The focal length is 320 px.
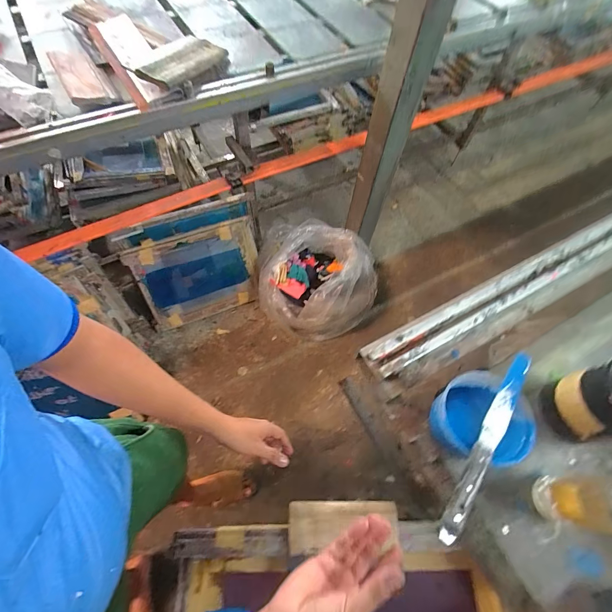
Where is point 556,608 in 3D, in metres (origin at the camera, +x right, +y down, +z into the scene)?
(0.341, 0.411, 0.437)

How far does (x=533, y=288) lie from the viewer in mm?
615

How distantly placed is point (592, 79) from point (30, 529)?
2417 mm

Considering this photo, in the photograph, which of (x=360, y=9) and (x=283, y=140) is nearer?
(x=360, y=9)

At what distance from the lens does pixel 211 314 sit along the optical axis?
1.466 meters

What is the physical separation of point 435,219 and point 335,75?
37.43 inches

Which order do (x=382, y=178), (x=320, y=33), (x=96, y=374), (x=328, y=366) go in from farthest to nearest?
(x=328, y=366), (x=382, y=178), (x=320, y=33), (x=96, y=374)

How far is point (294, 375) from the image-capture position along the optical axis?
54.60 inches

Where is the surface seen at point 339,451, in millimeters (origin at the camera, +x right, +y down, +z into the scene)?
(128, 561, 1242)

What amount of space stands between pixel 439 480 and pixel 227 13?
4.766 feet

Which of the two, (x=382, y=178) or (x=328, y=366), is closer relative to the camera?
(x=382, y=178)

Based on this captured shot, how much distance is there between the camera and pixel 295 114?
4.853 ft

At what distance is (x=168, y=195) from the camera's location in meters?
1.356

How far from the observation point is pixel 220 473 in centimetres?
118.5

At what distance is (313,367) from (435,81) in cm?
143.7

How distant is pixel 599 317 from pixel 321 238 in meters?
0.975

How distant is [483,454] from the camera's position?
1.381 feet

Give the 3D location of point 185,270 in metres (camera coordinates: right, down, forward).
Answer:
(-0.546, -0.161, 1.456)

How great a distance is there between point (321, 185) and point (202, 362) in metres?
1.049

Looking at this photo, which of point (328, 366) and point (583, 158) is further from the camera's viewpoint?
point (583, 158)

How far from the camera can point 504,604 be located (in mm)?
483

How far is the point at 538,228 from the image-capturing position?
148.7cm

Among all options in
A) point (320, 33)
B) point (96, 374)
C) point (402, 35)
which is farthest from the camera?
point (320, 33)
